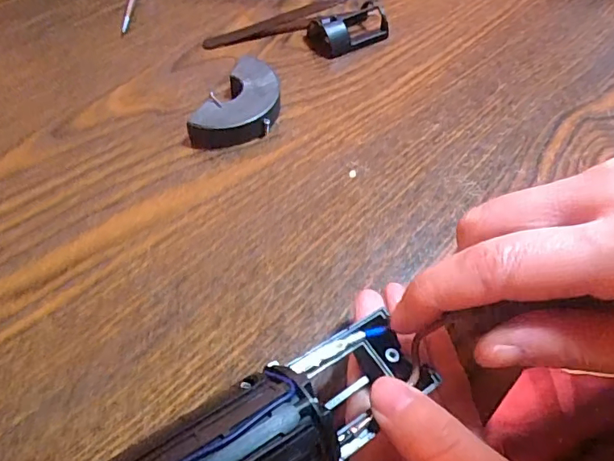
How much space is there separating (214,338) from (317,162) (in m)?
0.11

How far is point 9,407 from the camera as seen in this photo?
0.588 feet

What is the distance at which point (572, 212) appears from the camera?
14.2cm

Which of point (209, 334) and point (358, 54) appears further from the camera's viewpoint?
point (358, 54)

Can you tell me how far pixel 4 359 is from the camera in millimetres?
190

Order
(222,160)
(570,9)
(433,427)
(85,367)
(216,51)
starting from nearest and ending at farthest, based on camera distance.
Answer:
(433,427) → (85,367) → (222,160) → (216,51) → (570,9)

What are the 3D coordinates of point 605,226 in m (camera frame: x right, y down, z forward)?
(0.077, -0.001, 0.128)

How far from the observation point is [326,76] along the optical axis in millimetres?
300

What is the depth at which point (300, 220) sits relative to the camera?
234mm

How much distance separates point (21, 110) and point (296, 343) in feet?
0.68

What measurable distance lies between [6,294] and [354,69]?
0.721 feet

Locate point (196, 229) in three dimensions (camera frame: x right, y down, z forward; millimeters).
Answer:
(-51, -1, 230)

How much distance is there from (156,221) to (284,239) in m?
0.06

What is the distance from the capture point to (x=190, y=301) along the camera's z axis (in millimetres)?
207

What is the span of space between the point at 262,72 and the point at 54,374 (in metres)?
0.18

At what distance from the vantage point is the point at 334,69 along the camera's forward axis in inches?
11.97

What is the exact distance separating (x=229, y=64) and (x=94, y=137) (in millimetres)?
91

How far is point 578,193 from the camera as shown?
14.3cm

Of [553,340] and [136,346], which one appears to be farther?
[136,346]

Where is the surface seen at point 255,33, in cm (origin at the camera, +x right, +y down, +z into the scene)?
(-3.3, -12.6, 31.8)

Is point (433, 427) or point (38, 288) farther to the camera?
point (38, 288)

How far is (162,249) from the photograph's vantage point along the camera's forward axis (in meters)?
0.22

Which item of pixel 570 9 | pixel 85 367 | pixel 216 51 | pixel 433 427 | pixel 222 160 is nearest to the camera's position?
pixel 433 427
